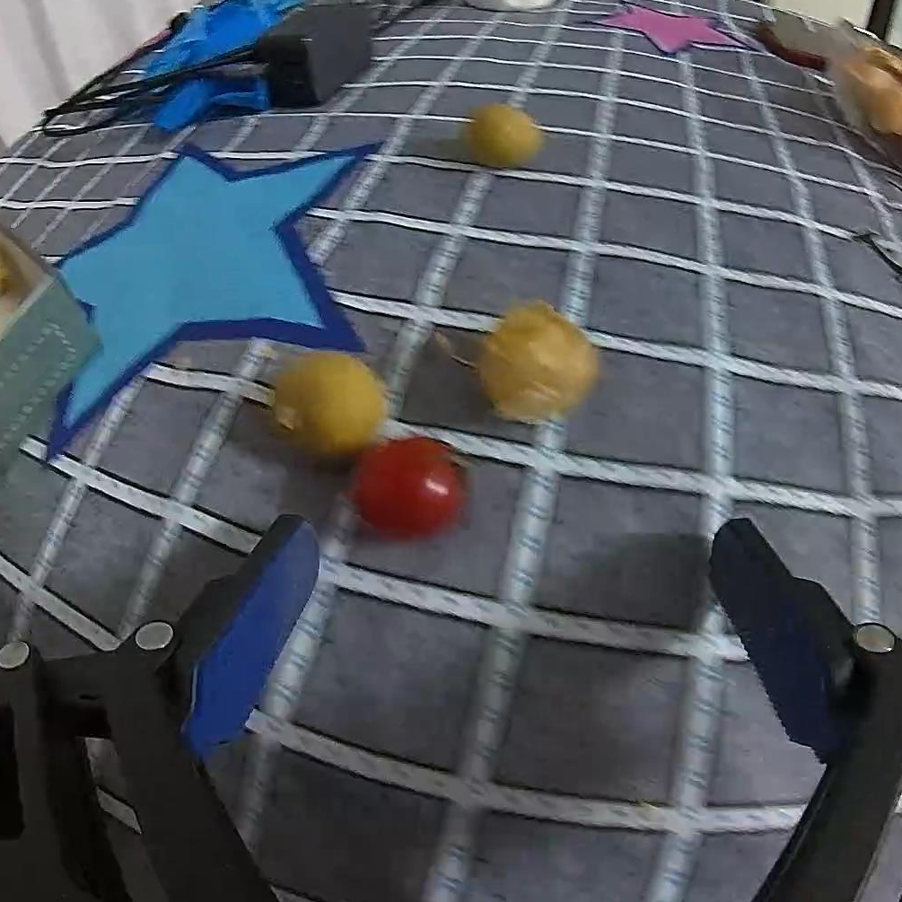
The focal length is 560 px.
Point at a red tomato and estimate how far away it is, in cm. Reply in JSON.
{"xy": [410, 487], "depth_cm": 10.8}
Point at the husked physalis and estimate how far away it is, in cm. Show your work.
Pixel: (538, 364)
Endpoints: (494, 410), (574, 323)
Span in the image = √((574 − 494)² + (410 − 323)²) = 118 px
Real span ≈ 2.8 cm
Distance = focal length × real span / span in the image = 560 × 2.8 / 118 = 13.3 cm
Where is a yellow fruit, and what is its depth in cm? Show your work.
Pixel: (329, 405)
Endpoints: (321, 459), (339, 352)
Span in the image = √((339 − 321)² + (459 − 352)²) = 109 px
Real span ≈ 2.4 cm
Distance = focal length × real span / span in the image = 560 × 2.4 / 109 = 12.3 cm
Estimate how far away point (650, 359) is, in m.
0.149
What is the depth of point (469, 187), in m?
0.197
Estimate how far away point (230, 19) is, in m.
0.274
